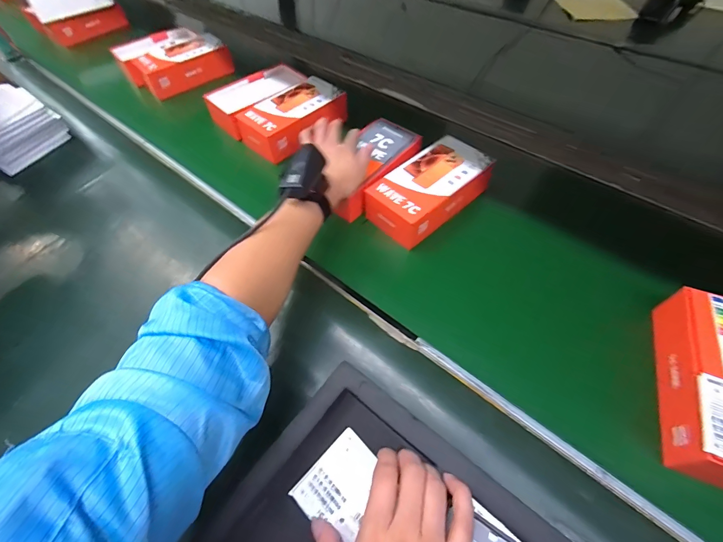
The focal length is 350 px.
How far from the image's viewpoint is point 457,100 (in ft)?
2.365

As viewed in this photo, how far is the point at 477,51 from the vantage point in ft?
3.734

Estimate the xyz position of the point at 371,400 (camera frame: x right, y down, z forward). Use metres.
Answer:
(0.009, 0.119, 0.319)

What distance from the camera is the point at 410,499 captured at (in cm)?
25.4

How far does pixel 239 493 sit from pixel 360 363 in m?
0.169

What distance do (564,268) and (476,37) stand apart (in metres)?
0.889

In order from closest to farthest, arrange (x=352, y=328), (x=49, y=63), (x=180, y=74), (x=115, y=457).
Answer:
(x=115, y=457)
(x=352, y=328)
(x=180, y=74)
(x=49, y=63)

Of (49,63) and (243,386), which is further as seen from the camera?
(49,63)

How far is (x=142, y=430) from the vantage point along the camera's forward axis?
0.205m

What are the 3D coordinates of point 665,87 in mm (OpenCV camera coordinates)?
(962, -581, 1104)

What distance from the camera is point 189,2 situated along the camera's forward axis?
1110 millimetres

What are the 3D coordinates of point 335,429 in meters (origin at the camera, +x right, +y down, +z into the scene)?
(-0.025, 0.151, 0.332)

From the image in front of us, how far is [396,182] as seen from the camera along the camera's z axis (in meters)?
0.499

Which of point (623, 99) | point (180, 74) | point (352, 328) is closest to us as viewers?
point (352, 328)

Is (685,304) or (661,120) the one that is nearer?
(685,304)

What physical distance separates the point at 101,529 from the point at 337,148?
1.466ft

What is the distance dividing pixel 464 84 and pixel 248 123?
89.7cm

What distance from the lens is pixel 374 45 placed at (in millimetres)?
1330

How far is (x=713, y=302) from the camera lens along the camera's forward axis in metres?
0.373

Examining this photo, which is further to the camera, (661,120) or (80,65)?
(661,120)

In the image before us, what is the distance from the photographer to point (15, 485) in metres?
0.166

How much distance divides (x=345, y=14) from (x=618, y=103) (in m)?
1.119

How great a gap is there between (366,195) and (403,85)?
42.0 centimetres
